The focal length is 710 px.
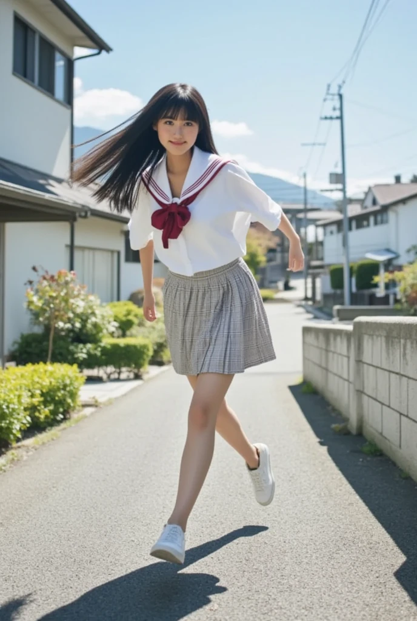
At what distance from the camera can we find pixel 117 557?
332 centimetres

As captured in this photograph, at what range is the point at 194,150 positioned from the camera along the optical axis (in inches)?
137

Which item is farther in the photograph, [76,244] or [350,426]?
[76,244]

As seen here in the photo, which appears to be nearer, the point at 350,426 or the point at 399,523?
the point at 399,523

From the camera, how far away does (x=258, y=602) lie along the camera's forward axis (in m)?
2.75

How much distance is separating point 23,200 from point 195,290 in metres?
6.02

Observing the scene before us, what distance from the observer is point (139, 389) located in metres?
11.0

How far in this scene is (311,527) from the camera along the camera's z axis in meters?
3.73

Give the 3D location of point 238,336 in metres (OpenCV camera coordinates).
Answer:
(0.14, 0.12, 3.29)

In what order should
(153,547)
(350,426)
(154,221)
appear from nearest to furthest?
(153,547), (154,221), (350,426)

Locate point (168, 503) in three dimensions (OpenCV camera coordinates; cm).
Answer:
(-24, 116, 429)

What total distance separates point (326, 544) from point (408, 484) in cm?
131

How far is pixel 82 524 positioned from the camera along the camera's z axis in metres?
3.88

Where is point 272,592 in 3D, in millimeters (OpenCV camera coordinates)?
(255, 1125, 2846)

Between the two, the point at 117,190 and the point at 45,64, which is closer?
the point at 117,190

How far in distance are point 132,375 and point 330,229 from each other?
51.8 meters

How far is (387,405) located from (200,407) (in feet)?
8.04

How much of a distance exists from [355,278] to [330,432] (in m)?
40.1

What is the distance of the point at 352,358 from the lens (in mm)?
6633

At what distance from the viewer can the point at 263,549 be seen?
3385 millimetres

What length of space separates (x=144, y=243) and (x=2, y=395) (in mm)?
2551

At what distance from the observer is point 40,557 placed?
3338mm

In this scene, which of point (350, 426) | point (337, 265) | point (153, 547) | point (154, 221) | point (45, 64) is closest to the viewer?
point (153, 547)
